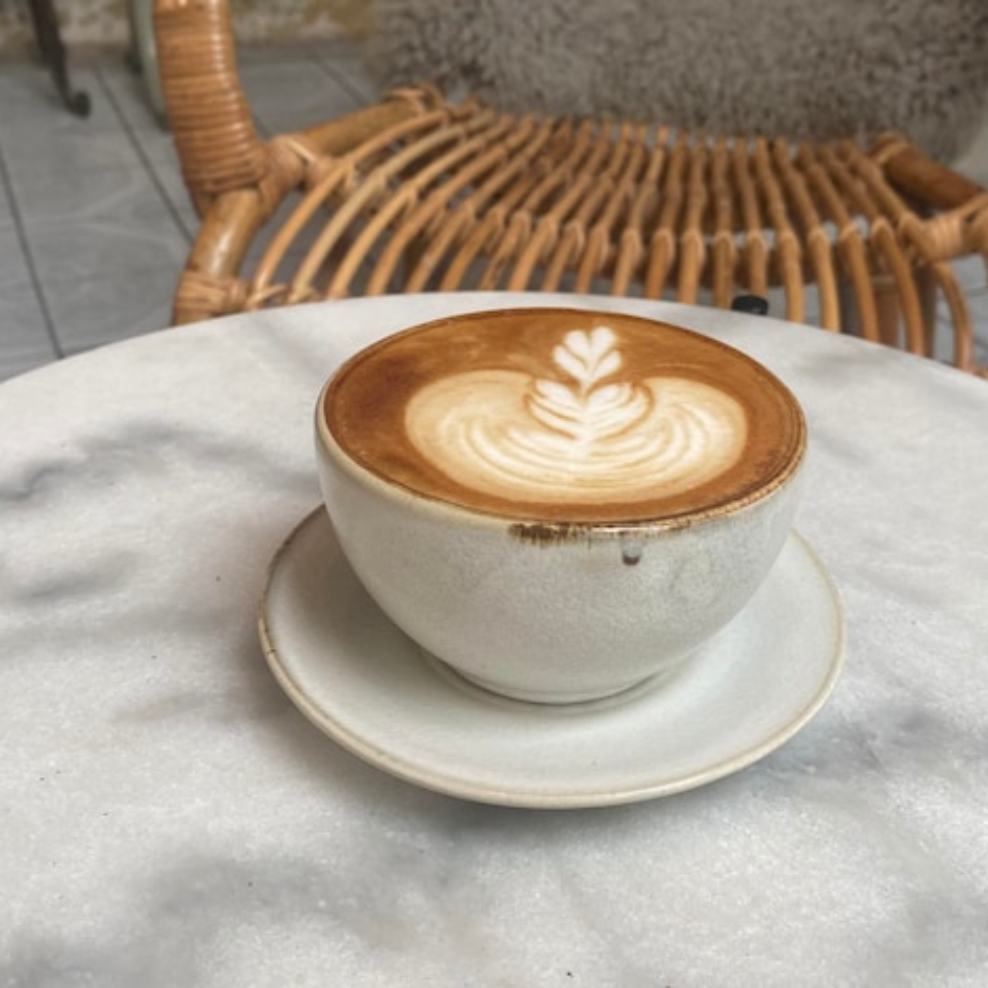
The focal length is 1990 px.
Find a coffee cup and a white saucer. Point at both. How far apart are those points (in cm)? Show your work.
Coffee cup: at (560, 490), depth: about 45.6 cm
White saucer: at (539, 736), depth: about 47.3 cm
Offset in the image plane: about 5.8 cm
Depth offset = 47.3 - 45.6 = 1.7 cm
Total distance = sqrt(offset in the image plane^2 + depth offset^2) = sqrt(5.8^2 + 1.7^2) = 6.0 cm
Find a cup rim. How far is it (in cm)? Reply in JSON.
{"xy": [564, 526], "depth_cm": 43.6}
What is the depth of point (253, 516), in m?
0.567
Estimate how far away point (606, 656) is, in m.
0.458
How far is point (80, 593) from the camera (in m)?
0.528
